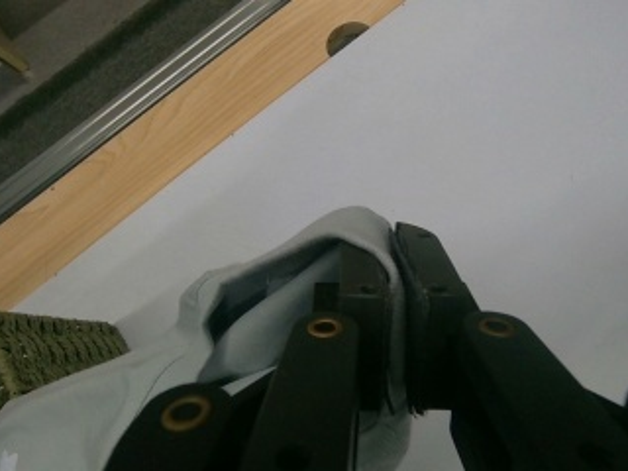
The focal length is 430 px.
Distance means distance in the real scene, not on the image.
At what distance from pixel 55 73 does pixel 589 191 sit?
4.321ft

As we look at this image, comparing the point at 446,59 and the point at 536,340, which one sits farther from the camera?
the point at 446,59

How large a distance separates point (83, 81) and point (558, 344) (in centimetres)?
128.5

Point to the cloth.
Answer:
(248, 324)

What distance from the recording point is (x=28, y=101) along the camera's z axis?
1181 millimetres

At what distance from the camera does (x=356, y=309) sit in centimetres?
7.9

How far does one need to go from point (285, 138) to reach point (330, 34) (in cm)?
12.2

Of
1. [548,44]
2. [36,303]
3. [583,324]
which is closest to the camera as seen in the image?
[583,324]

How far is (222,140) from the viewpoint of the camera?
1.337ft

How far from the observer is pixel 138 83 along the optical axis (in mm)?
1129

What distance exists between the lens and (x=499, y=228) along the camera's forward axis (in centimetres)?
31.7

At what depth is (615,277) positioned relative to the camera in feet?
0.96

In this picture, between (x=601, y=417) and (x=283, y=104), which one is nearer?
(x=601, y=417)

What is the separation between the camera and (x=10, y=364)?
0.25 m

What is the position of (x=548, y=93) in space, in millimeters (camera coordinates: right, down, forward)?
(190, -115, 332)

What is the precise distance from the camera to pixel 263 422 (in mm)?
53

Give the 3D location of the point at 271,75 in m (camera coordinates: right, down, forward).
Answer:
(-0.040, -0.154, 0.412)

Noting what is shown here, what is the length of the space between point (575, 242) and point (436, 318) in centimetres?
28.4
